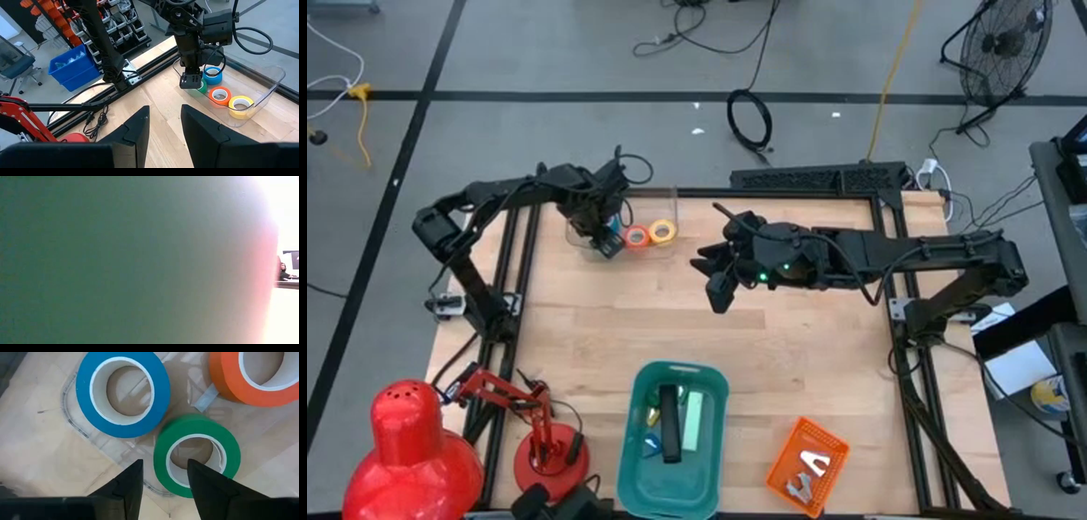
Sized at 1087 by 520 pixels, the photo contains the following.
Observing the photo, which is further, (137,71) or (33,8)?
(33,8)

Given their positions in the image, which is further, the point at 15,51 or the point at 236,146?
the point at 15,51

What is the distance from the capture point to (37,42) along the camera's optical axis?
385.8 centimetres

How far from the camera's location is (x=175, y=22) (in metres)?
0.330

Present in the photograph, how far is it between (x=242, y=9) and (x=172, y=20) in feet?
8.516

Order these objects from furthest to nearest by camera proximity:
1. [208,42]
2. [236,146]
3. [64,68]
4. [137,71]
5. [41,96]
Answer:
[41,96] > [64,68] > [137,71] > [208,42] > [236,146]

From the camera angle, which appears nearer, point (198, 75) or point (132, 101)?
point (198, 75)

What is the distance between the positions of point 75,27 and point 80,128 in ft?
5.970

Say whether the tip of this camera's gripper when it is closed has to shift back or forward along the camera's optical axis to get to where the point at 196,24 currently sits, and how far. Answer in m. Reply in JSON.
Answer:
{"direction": "forward", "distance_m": 0.214}

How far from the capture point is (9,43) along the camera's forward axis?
264.5 cm

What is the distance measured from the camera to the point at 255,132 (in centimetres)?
37.6

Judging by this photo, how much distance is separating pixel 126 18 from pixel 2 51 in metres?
2.278

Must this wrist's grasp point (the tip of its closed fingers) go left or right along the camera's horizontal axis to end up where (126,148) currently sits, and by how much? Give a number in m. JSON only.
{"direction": "left", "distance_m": 0.018}

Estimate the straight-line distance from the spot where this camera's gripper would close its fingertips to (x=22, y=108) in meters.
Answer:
0.320

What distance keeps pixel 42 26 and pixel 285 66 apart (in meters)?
3.021

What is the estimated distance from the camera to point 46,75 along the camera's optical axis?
2.841m

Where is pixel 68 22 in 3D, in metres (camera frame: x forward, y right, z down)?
(2.232, -1.223, -0.936)

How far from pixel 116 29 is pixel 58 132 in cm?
176.8

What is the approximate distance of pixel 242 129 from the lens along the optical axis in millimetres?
391

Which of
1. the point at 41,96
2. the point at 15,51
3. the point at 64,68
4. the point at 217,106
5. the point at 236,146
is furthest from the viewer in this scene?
the point at 15,51

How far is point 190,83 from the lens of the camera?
0.399 meters

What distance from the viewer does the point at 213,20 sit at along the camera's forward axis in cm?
32.9

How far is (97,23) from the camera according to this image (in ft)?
1.356

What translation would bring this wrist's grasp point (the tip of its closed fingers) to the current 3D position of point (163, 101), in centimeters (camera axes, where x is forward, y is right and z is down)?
(42.4, 3.9, 4.0)

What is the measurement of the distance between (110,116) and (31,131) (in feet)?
0.805

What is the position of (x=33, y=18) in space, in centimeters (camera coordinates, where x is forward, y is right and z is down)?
(348.7, -271.9, -155.3)

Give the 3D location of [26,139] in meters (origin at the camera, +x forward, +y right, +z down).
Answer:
(0.501, -0.414, 0.182)
